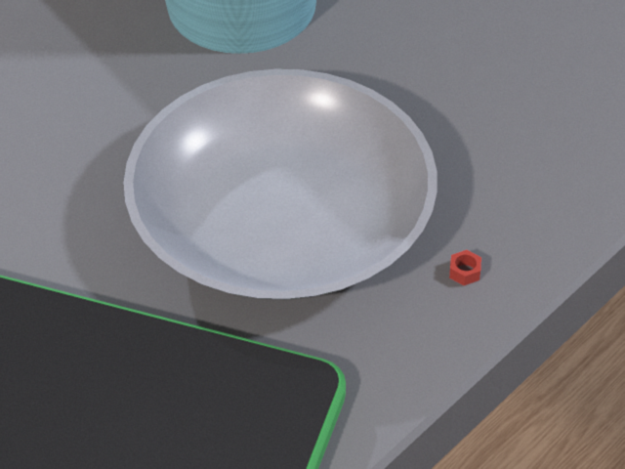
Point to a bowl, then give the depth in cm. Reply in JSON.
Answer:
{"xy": [280, 184], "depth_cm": 56.1}

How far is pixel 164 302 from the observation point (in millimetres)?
534

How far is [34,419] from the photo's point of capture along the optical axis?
49.4cm

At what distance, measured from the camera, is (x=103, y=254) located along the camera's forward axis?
1.793 feet

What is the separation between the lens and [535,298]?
53.4cm

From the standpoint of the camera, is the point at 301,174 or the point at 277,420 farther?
the point at 301,174

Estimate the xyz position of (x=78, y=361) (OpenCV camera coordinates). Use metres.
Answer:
(-0.070, 0.038, 0.508)

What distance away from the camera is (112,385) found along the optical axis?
50.2cm

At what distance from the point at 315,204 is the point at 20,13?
0.482ft

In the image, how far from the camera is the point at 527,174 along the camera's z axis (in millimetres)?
570

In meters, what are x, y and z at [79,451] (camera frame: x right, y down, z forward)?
(-0.067, 0.062, 0.487)

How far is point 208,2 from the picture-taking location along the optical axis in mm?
589

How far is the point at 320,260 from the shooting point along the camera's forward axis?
539 millimetres

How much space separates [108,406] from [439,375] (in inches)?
3.95

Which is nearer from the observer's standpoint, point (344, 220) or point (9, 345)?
point (9, 345)

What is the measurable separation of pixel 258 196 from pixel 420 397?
0.093m

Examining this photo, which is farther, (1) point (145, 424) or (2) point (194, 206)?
(2) point (194, 206)

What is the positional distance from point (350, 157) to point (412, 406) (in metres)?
0.100
